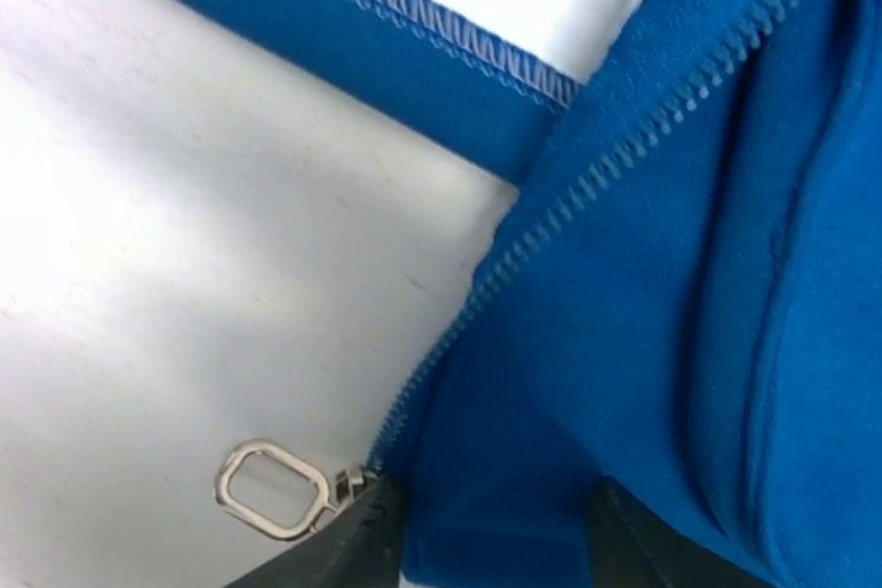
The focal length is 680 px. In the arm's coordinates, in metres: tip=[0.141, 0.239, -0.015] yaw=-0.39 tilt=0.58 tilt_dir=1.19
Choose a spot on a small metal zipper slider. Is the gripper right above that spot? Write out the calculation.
Small metal zipper slider: pixel (361, 477)
Spot straight below the gripper: (493, 493)
Error right in the picture ≈ -0.027 m
Error up in the picture ≈ 0.006 m
Picture right, in the arm's axes = (cos(yaw), sin(yaw)) = (cos(-0.39), sin(-0.39)) = (0.925, -0.380)
Picture up, in the arm's axes = (-sin(yaw), cos(yaw)) = (0.380, 0.925)
Move = error right × picture right + error up × picture up = -0.027 × (0.925, -0.380) + 0.006 × (0.380, 0.925) = (-0.023, 0.016) m
New position = tip + move = (0.141, 0.239) + (-0.023, 0.016) = (0.118, 0.255) m
Length of the move = √((-0.023)² + 0.016²) = 0.028 m
Lined up (within 0.02 m)? 0.028 ≥ 0.02, so no
